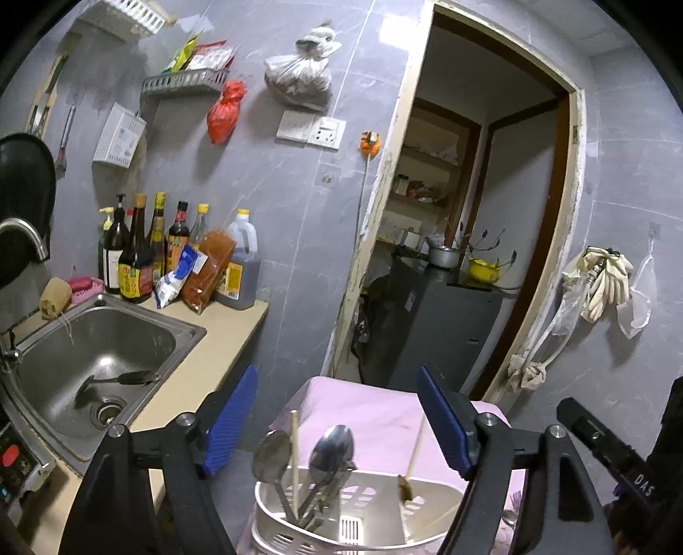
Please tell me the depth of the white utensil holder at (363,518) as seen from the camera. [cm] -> 22.1
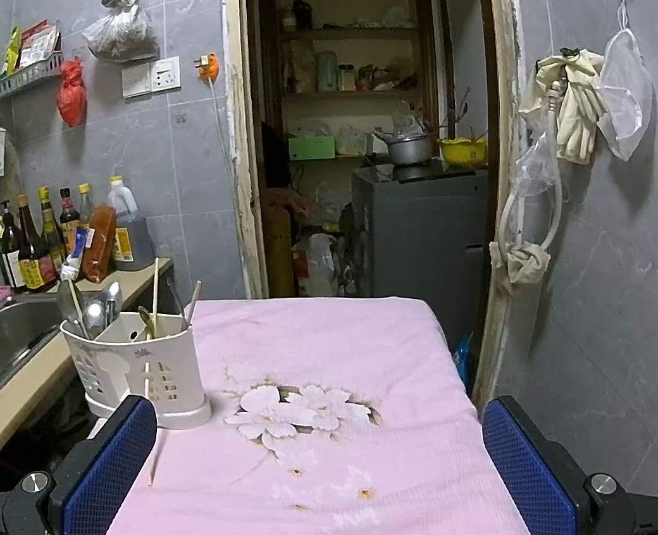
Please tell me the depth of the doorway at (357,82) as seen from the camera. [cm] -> 205.1
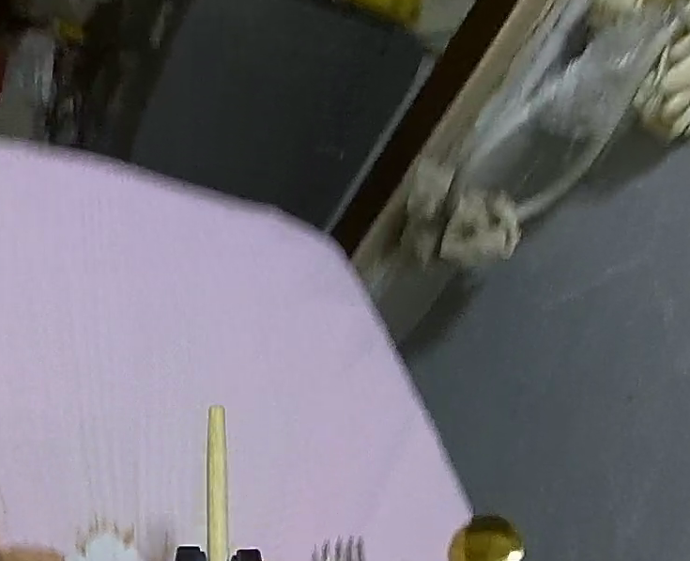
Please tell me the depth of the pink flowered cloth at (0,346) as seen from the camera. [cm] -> 19.9
